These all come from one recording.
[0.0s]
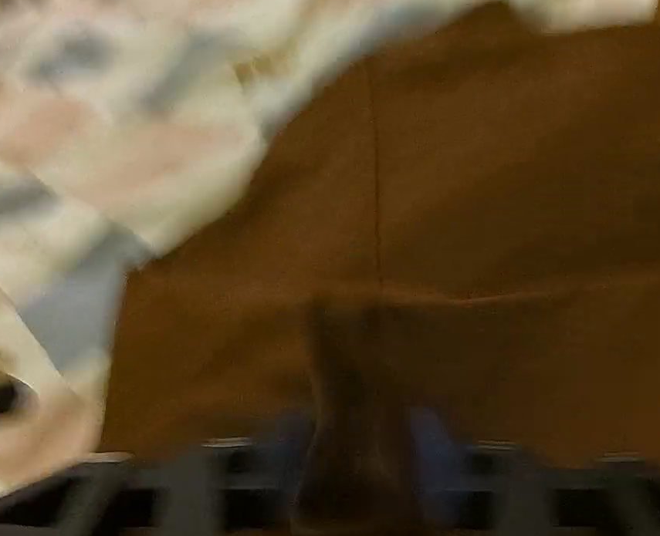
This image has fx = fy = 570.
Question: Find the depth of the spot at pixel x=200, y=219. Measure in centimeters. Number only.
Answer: 38.8

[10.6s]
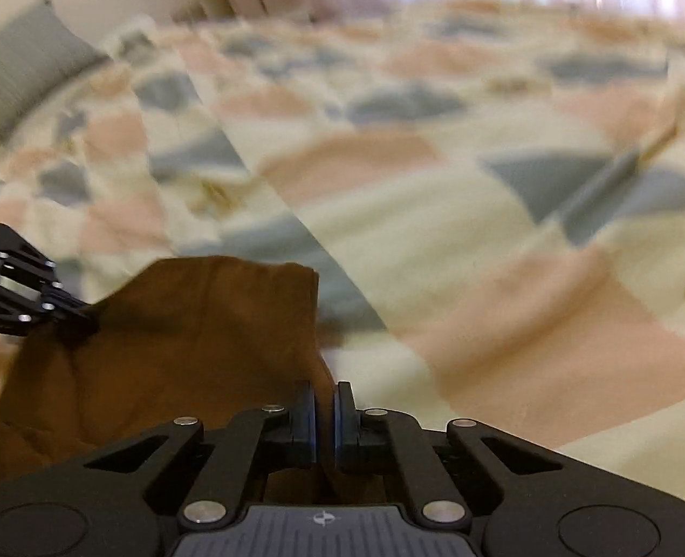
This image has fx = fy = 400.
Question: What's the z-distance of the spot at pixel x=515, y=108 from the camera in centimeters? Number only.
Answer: 33.1

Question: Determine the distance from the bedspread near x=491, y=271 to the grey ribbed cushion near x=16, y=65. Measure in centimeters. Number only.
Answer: 130.5

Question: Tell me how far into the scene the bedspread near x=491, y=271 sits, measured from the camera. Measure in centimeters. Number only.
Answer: 22.7

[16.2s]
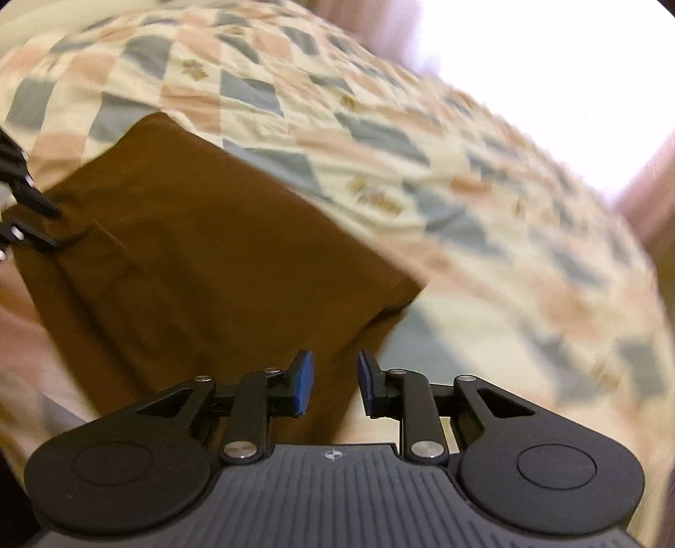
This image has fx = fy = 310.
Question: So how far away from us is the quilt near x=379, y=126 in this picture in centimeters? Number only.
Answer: 56.8

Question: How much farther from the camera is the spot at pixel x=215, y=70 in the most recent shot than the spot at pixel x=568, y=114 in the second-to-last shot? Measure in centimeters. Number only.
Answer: 20.5

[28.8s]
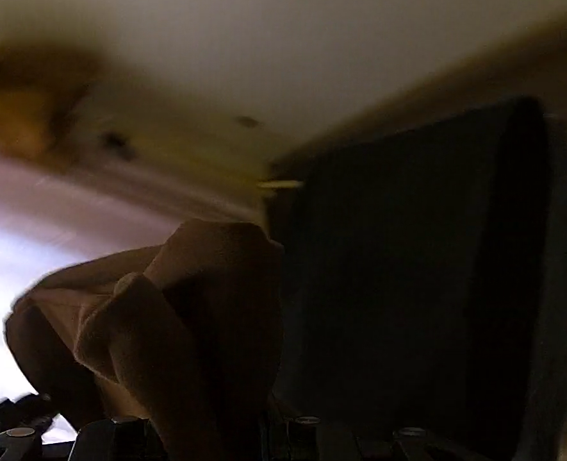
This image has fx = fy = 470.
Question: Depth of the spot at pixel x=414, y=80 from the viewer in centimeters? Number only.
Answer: 153.6

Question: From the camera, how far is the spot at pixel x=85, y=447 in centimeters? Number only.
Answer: 7.5

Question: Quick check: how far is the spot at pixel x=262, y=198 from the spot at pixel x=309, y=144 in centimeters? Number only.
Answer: 33.8

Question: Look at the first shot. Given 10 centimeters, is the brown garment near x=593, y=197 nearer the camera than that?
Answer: Nope

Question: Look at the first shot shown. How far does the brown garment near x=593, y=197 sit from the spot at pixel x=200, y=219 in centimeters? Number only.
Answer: 26.4

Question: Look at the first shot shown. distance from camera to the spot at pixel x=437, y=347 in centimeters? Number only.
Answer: 21.9

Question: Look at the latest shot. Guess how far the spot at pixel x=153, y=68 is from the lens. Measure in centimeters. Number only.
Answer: 172.3

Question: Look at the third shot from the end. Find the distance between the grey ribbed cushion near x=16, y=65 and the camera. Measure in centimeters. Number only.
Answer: 74.9

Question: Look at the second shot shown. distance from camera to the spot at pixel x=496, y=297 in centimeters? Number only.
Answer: 21.2

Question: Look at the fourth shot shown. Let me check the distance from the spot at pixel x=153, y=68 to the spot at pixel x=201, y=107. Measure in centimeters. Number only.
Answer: 30.0

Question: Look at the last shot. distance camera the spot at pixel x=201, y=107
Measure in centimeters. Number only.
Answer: 196.1

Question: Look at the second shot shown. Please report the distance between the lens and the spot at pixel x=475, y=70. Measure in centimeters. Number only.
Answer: 44.0

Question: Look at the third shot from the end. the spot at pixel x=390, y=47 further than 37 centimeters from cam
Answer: Yep

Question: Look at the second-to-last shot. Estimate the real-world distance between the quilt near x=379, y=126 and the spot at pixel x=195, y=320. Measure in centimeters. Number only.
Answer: 52.2

